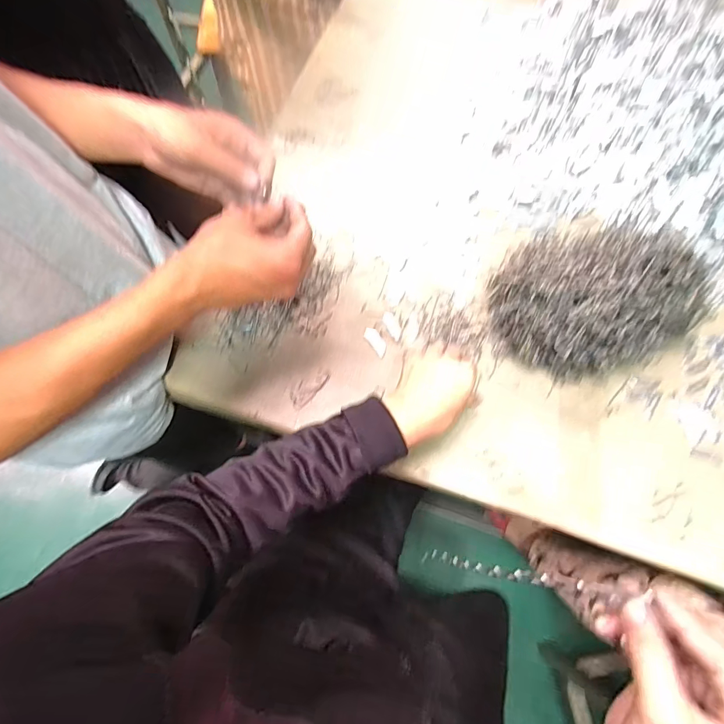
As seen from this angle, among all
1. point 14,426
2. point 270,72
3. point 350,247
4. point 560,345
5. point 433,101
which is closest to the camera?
point 14,426

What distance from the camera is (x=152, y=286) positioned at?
298 millimetres

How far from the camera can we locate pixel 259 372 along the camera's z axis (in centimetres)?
49.7

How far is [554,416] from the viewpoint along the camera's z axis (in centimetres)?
48.0

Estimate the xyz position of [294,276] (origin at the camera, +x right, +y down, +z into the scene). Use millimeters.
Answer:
(-55, -69, 339)

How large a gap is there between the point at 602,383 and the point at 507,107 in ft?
1.462

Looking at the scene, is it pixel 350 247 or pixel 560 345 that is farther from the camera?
pixel 350 247

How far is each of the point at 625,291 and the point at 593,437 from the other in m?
0.167

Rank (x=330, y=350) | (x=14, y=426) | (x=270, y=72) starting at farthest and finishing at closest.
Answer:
(x=270, y=72) > (x=330, y=350) > (x=14, y=426)

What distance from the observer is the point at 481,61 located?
662 mm

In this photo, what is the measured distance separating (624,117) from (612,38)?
0.134 metres

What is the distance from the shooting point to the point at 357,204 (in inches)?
23.00

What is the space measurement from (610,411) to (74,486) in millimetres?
1351

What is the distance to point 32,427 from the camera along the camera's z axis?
27.1cm

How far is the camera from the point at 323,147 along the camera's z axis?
24.55 inches

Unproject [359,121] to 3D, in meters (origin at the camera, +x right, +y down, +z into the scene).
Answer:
(-0.004, -0.369, 0.639)

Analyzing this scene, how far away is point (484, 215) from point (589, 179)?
0.528 feet

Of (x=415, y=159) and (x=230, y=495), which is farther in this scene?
(x=415, y=159)

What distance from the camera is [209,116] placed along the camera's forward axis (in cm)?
39.5

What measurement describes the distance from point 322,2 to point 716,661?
113.8cm

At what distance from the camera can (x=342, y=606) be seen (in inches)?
18.04

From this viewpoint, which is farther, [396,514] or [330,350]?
[396,514]

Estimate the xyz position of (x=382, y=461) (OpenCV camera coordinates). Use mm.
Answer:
(18, 90, 376)
